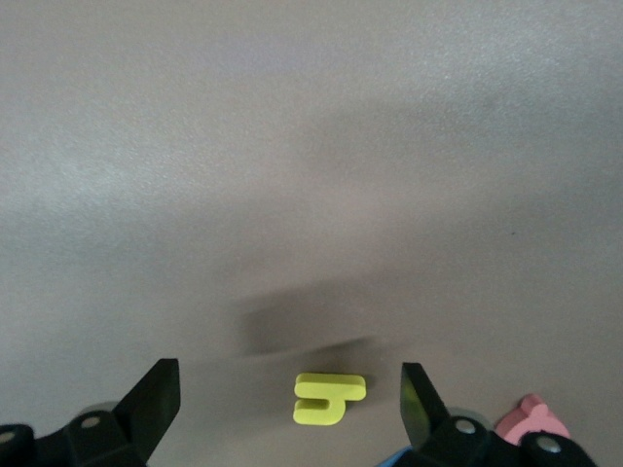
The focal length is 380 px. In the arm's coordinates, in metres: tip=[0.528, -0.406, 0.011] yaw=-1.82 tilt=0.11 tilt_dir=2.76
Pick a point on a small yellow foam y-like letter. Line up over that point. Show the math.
Small yellow foam y-like letter: pixel (323, 393)
Spot straight below the gripper: (293, 359)
Offset right in the image ~ 0.014 m
Offset up in the image ~ -0.014 m
Image right, in the arm's axes = (cos(yaw), sin(yaw)) = (cos(-1.82), sin(-1.82)) = (-0.247, -0.969)
Image up, in the arm's axes = (-sin(yaw), cos(yaw)) = (0.969, -0.247)
Move = offset right * image right + offset up * image up = 0.014 * (-0.247, -0.969) + (-0.014) * (0.969, -0.247) = (-0.017, -0.010) m
New position = tip + move = (0.528, -0.406) + (-0.017, -0.010) = (0.511, -0.416) m
Distance to move = sqrt((-0.017)**2 + (-0.010)**2) = 0.01972 m
Lined up before the move (within 0.02 m)? 0.01972 < 0.02, so yes
